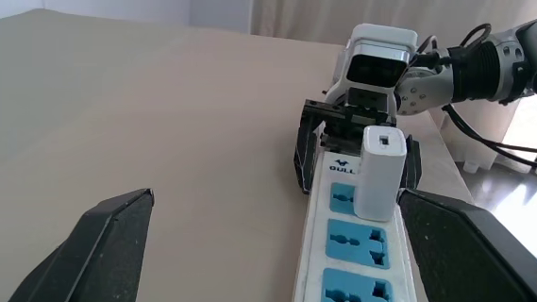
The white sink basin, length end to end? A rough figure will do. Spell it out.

White sink basin not visible.

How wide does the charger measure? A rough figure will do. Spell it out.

One inch.

